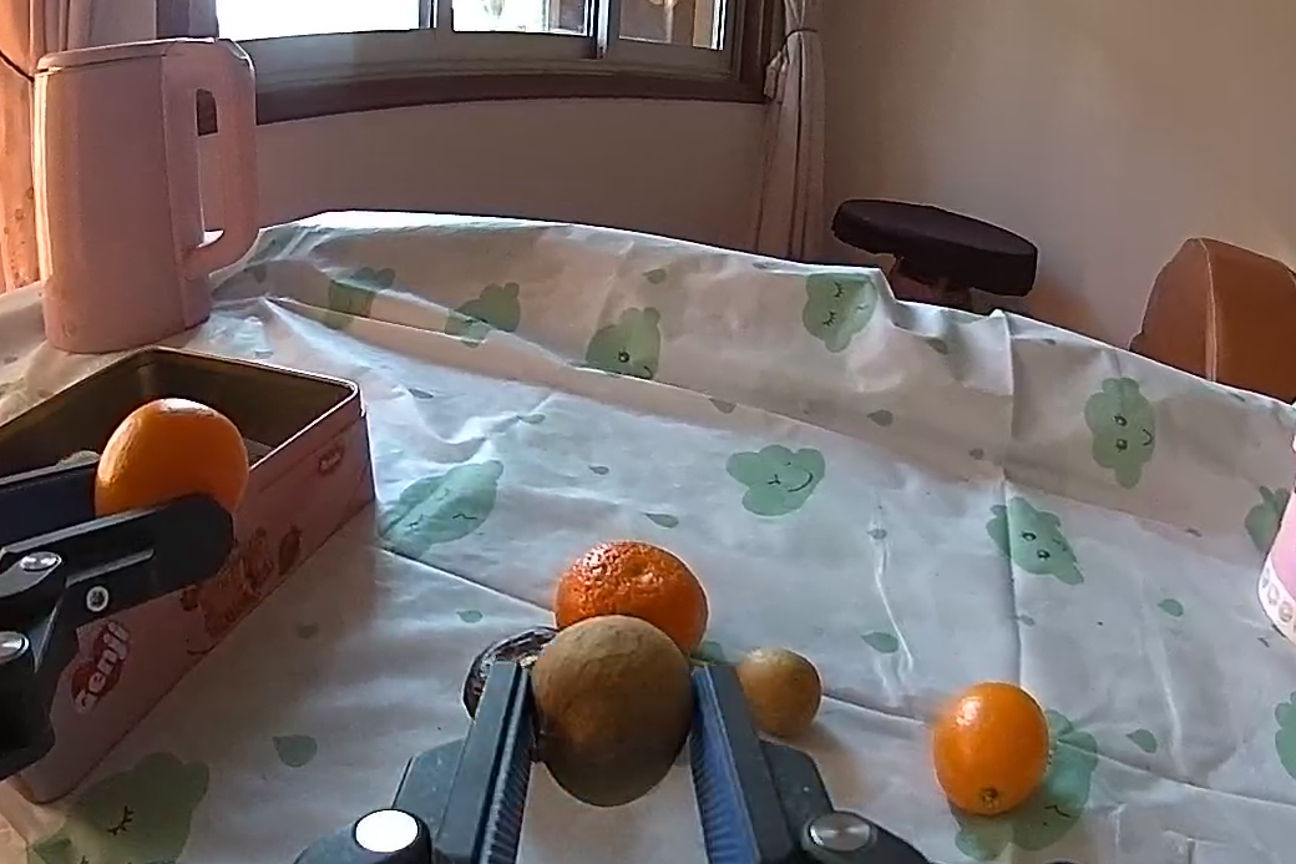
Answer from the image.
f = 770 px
In this photo, which edge of the round brown fruit located at (611, 683) faces toward the small orange fruit located at (175, 446): left or right?
A. left
B. right
Answer: A. left
For the slowest grab of the small orange fruit located at (175, 446), should the gripper parked at the left or right edge of the picture be used?
A. right
B. left
Answer: A. right
Scanning this photo from top to bottom, which of the round brown fruit located at (611, 683) or the small orange fruit located at (175, 446) do you reach last?
A. the round brown fruit
B. the small orange fruit
Answer: A. the round brown fruit
